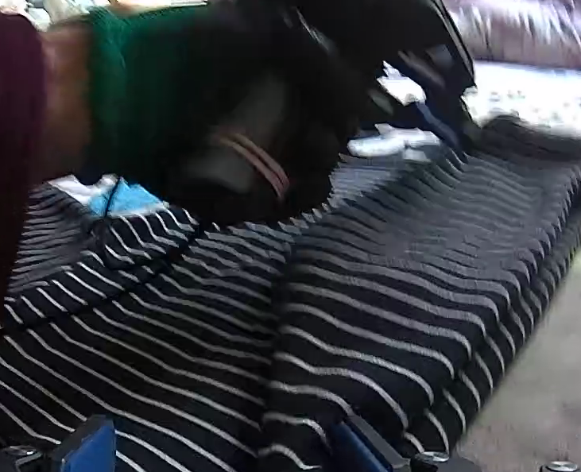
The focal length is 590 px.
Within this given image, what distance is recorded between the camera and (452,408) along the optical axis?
0.188 m

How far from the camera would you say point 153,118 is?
0.758 ft

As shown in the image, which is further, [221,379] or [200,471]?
[221,379]

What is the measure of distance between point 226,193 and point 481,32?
137.4 centimetres

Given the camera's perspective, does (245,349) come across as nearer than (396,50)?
Yes

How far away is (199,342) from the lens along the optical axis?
0.759 feet

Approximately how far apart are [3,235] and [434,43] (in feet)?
0.765

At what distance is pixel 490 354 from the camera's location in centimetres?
21.4

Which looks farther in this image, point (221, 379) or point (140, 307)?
point (140, 307)

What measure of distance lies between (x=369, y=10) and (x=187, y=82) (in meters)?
0.106

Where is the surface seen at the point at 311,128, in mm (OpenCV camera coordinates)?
(10, -49, 268)

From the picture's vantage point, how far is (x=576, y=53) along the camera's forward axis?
4.138ft

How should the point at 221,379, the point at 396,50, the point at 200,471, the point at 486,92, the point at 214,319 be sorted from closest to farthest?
the point at 200,471, the point at 221,379, the point at 214,319, the point at 396,50, the point at 486,92

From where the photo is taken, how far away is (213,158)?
0.239 metres

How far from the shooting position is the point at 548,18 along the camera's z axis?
53.11 inches

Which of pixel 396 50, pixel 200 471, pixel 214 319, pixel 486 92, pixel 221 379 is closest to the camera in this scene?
pixel 200 471

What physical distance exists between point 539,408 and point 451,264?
0.073m

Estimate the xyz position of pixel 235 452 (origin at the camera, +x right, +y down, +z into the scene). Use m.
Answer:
(-0.016, 0.066, 0.172)

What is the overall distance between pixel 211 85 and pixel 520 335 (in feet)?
0.543

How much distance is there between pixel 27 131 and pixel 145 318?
10.4 centimetres

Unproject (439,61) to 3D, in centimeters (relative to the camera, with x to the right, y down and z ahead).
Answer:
(8.4, -9.8, 31.6)

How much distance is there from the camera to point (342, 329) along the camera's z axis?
20.4cm

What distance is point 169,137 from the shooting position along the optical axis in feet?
0.778
